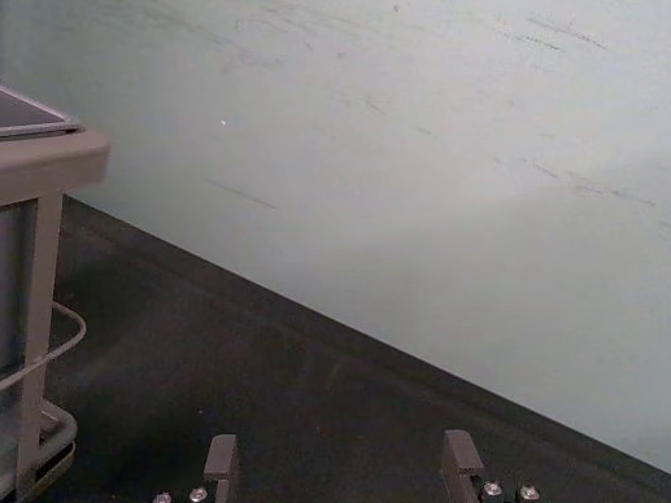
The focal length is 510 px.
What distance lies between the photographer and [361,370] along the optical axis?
37.4cm

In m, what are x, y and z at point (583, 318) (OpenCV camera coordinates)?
(0.320, 0.087, 0.677)

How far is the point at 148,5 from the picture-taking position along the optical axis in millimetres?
692

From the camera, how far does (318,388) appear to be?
342mm

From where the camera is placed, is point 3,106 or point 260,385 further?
point 260,385

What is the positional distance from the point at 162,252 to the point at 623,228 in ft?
1.740

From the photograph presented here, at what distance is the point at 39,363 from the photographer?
6.83 inches

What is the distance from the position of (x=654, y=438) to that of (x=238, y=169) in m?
0.683

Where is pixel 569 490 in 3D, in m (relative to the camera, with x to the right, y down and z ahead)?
(0.149, 0.153, 0.330)

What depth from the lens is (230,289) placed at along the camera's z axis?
413 millimetres

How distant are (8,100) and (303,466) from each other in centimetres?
22.7

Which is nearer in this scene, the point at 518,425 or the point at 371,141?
the point at 518,425

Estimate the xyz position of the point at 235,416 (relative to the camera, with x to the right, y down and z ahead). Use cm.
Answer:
(-5.9, 9.8, 29.7)

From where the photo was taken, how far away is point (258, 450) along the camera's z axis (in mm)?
283

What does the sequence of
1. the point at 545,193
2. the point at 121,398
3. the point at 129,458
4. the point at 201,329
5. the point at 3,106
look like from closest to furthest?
the point at 3,106, the point at 129,458, the point at 121,398, the point at 201,329, the point at 545,193

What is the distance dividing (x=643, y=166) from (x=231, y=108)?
0.518 m

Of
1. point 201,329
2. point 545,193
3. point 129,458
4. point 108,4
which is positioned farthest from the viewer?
point 108,4

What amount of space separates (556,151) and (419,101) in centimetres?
17.2

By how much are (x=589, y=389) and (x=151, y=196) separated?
0.698 meters

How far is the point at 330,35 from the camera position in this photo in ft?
2.123

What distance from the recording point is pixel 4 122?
0.171 m

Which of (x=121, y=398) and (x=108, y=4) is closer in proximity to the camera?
(x=121, y=398)

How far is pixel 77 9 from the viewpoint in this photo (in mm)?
720
